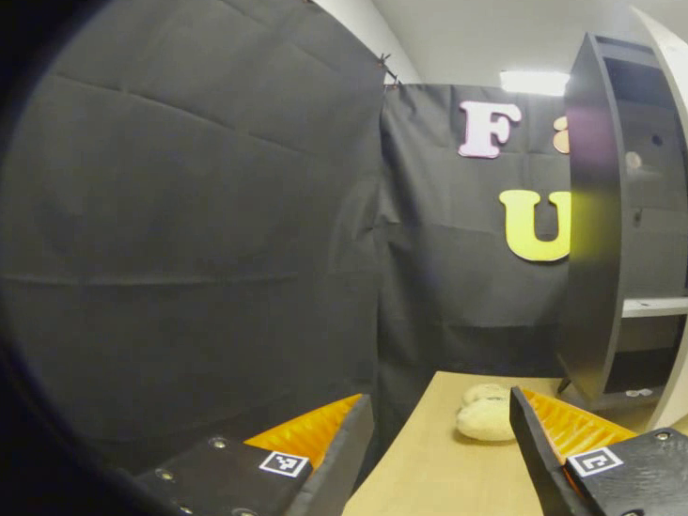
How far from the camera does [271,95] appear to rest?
3.006ft

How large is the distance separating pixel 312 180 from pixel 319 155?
0.416ft

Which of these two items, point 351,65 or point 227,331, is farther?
point 351,65

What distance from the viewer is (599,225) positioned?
502mm

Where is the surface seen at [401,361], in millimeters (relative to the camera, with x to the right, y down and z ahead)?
(229, 519, 1240)

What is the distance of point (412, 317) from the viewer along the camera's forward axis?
1.243 m

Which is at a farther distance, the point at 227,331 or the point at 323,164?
the point at 323,164

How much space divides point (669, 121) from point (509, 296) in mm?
987

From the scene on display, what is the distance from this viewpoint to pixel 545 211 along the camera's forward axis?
1101 millimetres

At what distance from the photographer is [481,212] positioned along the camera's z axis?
120.3cm

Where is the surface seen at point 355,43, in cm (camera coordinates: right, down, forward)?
(-4.3, -123.9, 119.6)

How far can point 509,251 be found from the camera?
3.728ft

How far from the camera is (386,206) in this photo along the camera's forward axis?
1.334 meters

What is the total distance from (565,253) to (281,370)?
4.253 ft

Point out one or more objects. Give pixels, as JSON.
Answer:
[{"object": "wooden table", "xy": [433, 497]}]

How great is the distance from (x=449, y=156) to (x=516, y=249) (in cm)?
59.1

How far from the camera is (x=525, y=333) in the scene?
1.061 metres
